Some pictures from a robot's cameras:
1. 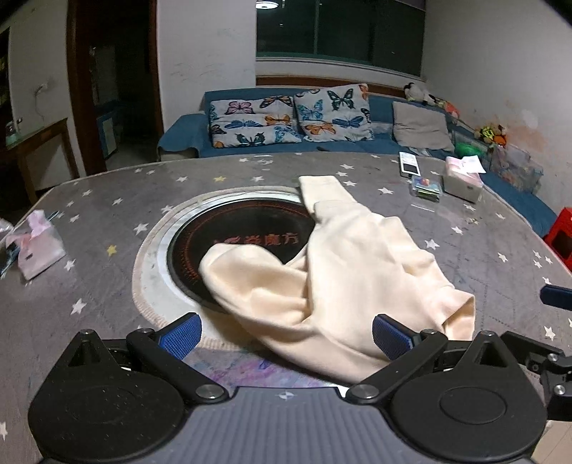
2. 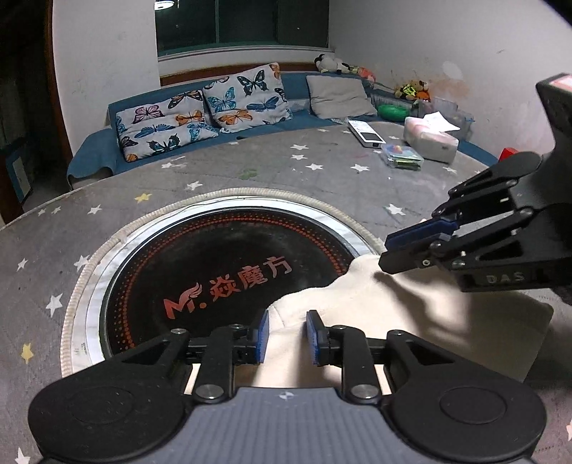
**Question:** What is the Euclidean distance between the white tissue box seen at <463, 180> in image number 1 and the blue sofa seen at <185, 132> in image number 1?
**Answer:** 138.9 cm

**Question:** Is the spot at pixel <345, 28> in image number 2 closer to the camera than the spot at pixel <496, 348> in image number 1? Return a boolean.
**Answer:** false

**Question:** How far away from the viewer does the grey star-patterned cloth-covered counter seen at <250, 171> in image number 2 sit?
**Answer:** 37.6 cm

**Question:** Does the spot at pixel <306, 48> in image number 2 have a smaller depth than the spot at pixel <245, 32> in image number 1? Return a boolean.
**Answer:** false

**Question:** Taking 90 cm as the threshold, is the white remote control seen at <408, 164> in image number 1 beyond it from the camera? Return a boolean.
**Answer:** false

